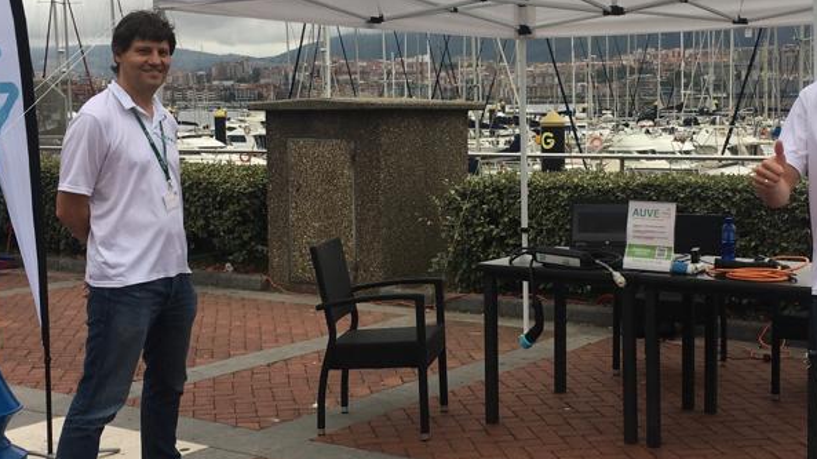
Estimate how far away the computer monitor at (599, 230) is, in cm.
620.3
